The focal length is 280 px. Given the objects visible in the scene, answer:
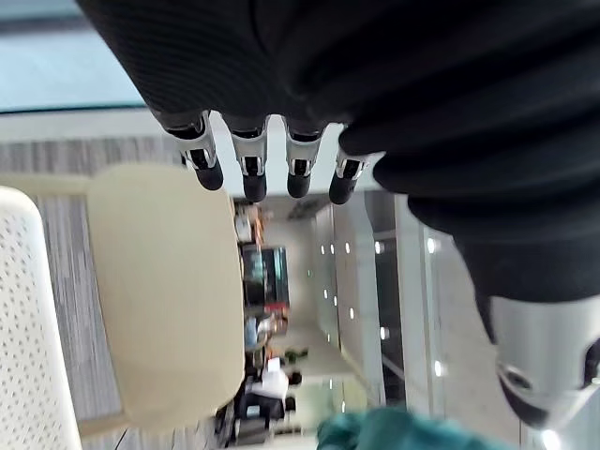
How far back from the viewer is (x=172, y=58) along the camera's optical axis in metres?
0.061

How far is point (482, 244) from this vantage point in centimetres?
6.5

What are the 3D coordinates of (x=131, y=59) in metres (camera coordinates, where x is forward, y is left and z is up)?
(0.063, 0.039, 0.039)

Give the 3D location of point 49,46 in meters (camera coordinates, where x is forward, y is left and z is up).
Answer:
(0.382, 0.355, 0.259)

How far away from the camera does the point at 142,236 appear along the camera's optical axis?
13.12 inches

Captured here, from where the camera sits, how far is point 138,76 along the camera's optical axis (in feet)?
0.224

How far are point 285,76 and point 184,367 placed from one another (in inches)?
16.00

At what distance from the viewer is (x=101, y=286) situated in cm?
33.7

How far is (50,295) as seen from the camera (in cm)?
25.9

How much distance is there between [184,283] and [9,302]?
0.156 meters

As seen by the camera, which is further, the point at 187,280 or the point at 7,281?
the point at 187,280

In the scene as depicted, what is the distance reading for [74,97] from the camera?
39.4 cm

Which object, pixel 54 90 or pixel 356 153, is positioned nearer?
pixel 356 153

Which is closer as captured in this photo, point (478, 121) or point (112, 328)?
point (478, 121)

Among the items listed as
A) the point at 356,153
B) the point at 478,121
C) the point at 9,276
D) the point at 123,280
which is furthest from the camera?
the point at 123,280

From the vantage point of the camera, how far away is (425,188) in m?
0.063

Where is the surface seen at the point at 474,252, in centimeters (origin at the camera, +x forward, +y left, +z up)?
(6.9, -4.1, -0.4)

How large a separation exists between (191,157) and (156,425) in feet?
1.256

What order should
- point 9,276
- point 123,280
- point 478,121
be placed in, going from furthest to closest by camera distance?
point 123,280
point 9,276
point 478,121

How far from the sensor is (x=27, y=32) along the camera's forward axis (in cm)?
35.6

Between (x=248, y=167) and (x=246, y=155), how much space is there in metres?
0.010

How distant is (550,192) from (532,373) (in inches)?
1.88

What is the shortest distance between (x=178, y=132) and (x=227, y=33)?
0.222 ft
